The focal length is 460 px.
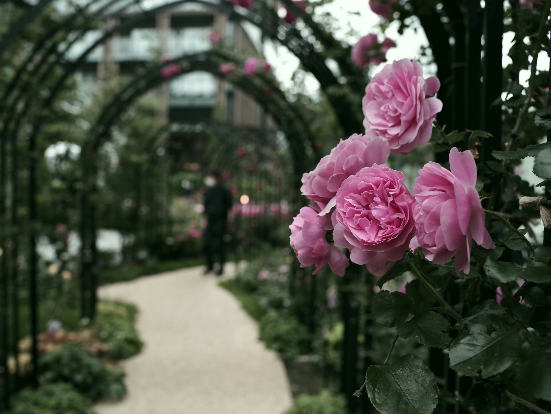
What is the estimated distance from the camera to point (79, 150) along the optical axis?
4752 mm

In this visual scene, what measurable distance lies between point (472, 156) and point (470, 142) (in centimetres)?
24

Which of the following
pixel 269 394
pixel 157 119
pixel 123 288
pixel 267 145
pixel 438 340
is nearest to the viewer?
pixel 438 340

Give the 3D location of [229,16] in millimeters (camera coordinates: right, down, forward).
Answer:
(-319, -1320, 3168)

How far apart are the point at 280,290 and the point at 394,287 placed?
2860mm

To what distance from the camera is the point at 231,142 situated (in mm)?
8825

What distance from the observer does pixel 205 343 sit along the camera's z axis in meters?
4.65

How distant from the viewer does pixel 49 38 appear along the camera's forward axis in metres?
2.72

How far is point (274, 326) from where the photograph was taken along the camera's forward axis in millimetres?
4617

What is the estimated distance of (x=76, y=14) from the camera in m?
2.75

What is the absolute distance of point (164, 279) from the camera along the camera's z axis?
7.47 m

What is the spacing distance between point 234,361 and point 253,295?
205cm

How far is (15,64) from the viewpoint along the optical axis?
9.85ft

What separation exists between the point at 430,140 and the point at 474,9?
1.06ft

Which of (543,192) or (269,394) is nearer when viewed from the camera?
(543,192)

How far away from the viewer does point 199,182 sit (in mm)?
14202

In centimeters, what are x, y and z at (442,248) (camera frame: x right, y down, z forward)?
(17, 4, 46)

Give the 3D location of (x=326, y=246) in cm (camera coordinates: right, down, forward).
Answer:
(6, 5, 58)

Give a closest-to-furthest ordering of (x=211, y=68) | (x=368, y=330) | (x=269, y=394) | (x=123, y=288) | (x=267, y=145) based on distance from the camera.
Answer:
1. (x=368, y=330)
2. (x=269, y=394)
3. (x=211, y=68)
4. (x=123, y=288)
5. (x=267, y=145)

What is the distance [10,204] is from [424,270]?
309cm

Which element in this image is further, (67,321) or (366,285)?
(67,321)

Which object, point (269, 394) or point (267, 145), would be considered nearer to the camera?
point (269, 394)

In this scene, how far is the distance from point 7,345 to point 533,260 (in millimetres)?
3381
